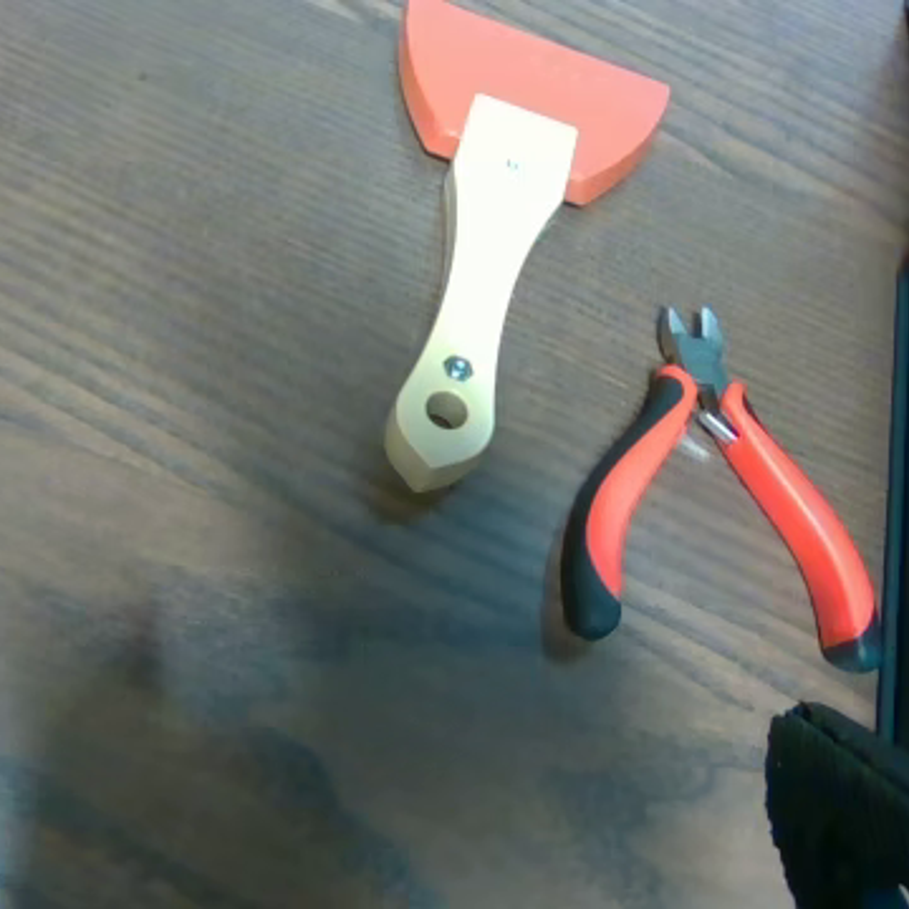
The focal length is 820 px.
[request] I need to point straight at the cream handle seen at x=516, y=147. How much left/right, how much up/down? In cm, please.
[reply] Right 4.2 cm / up 4.8 cm.
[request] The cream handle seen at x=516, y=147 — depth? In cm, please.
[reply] Around 24.2 cm.
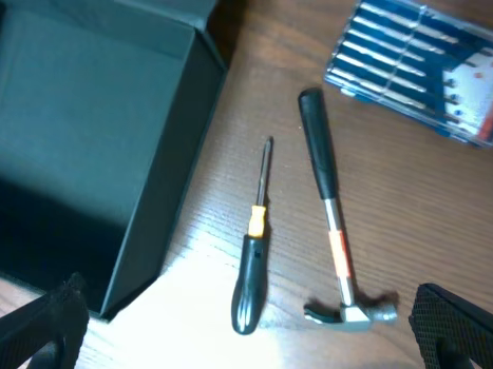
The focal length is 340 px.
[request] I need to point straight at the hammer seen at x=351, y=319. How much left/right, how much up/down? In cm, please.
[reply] Right 7.8 cm / down 12.5 cm.
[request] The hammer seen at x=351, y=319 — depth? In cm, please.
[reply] Around 25.6 cm.
